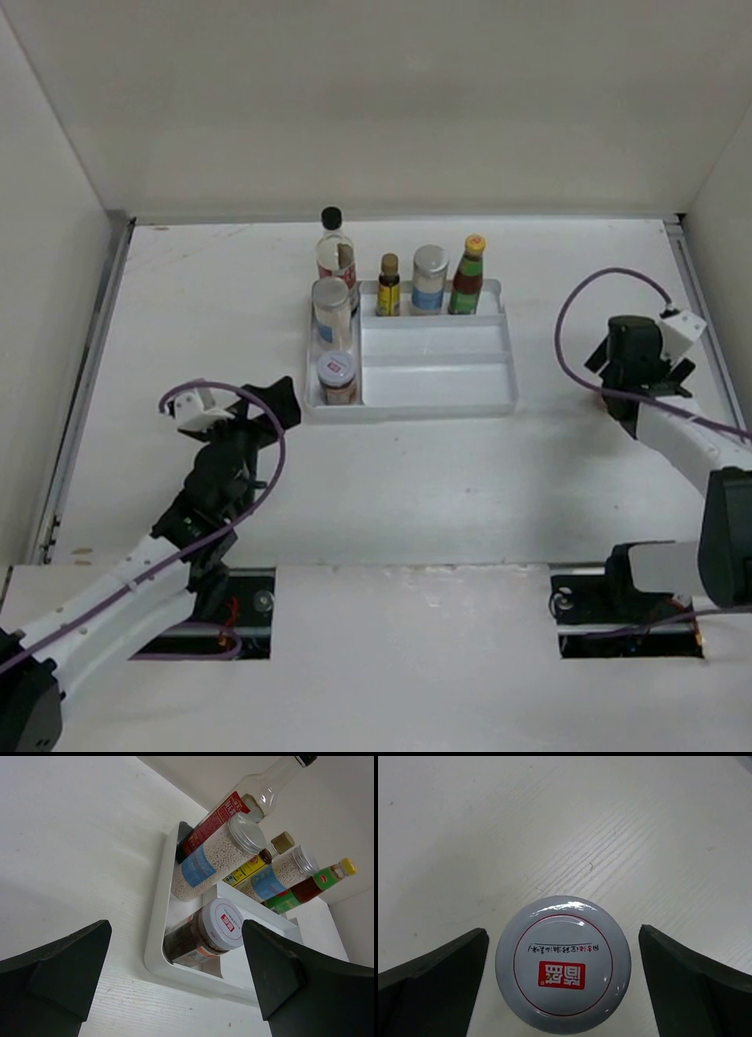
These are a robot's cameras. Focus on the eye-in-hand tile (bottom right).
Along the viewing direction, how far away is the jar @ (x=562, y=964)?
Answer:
4.9 inches
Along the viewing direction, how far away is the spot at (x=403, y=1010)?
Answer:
3.0 inches
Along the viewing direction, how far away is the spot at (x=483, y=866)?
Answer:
9.3 inches
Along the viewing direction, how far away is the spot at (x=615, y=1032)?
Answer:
8.3 inches
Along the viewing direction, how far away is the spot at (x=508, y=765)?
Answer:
9.6 inches
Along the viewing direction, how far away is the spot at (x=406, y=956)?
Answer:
9.3 inches
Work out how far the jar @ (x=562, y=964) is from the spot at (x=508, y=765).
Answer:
7.5 inches
